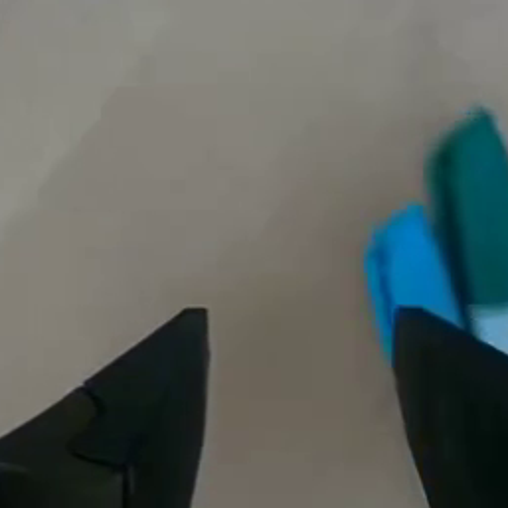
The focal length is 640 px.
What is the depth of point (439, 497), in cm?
8.6
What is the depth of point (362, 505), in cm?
13.6
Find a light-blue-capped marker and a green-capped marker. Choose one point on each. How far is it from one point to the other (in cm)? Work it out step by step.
Light-blue-capped marker: pixel (406, 265), depth ≈ 12.4 cm
Green-capped marker: pixel (479, 228), depth ≈ 12.2 cm
Gap in the image plane ≈ 1.5 cm
Depth gap = 12.4 − 12.2 = 0.2 cm
Distance = √(gap in the image plane² + depth gap²) = √(1.5² + 0.2²) = 1.5 cm
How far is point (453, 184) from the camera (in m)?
0.124
